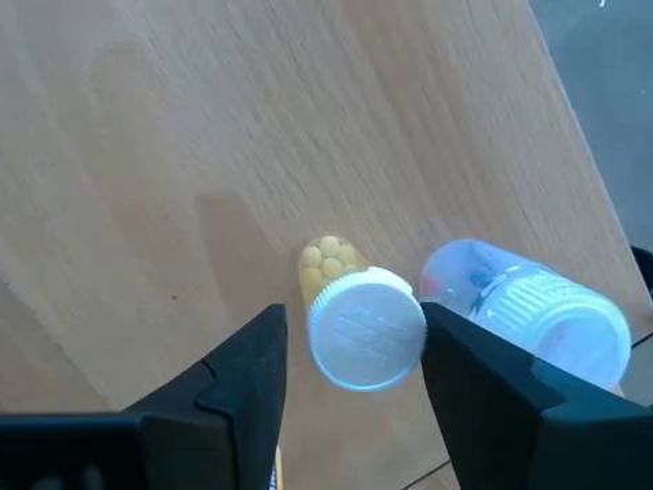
Measured side to side, is the white cap seen at x=367, y=321 larger than 0.5 inches? Reply YES or NO.
YES.
